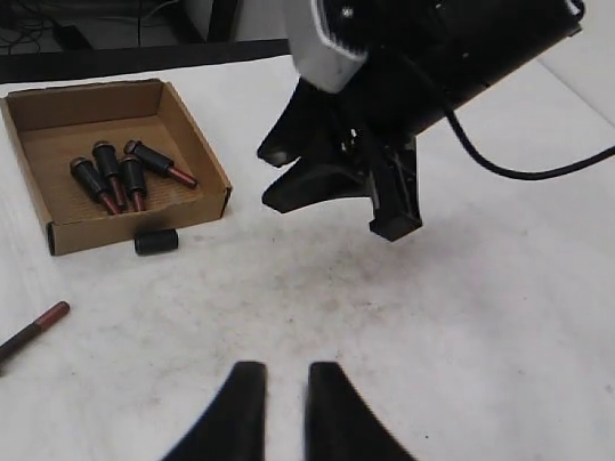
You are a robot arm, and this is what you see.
The width across the cardboard box works out to 155 millimeters.
The distance from the camera to the cardboard box is 529 millimeters.
